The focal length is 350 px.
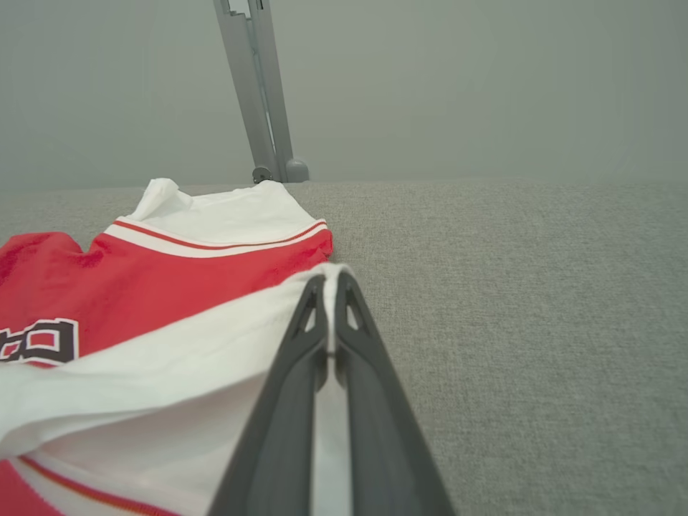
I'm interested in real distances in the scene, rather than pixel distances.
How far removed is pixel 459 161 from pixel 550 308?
47.2 centimetres

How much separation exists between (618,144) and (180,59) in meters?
0.701

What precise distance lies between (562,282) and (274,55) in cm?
50.4

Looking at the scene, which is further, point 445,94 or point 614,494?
point 445,94

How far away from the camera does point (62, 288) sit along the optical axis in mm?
196

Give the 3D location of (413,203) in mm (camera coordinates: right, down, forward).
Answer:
(56, -44, 290)

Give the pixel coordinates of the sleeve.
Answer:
[160, 351]

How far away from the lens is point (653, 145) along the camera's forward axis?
22.43 inches

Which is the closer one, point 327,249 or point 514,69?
point 327,249

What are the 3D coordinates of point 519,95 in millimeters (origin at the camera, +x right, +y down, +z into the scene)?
(263, -243, 539)

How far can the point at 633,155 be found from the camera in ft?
1.913

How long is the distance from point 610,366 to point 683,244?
0.436 ft

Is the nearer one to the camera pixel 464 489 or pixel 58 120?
pixel 464 489

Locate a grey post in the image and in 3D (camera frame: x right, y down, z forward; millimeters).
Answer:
(257, 87), at (-138, -273, 551)

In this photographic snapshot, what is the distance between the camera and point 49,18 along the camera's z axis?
0.483m

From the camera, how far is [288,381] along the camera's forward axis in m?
0.070

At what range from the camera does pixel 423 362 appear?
0.563 ft

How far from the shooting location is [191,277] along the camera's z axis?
0.681 ft

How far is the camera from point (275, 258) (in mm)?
213
